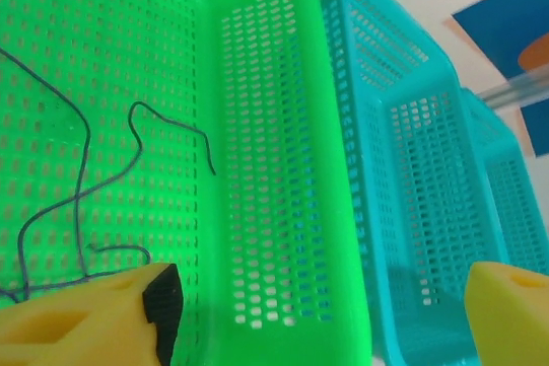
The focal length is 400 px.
Where does the green basket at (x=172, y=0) sit laterally compared with the fingertips (centimetres)? Round it. Count right as positive.
Answer: -12
In gripper-forward terms, how far away is the green basket from the tips (centimetres)? Round it.
Answer: 26
